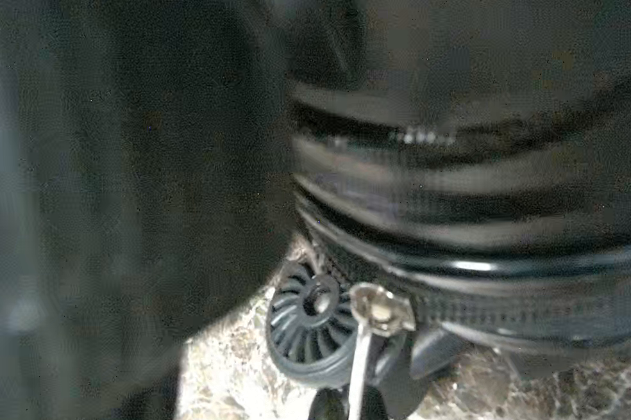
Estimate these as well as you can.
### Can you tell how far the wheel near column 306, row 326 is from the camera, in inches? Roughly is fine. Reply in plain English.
Approximately 7 inches.

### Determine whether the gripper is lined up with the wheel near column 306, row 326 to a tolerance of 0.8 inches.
nope

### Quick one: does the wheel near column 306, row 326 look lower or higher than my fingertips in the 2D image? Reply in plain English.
The wheel near column 306, row 326 is higher in the 2D image.

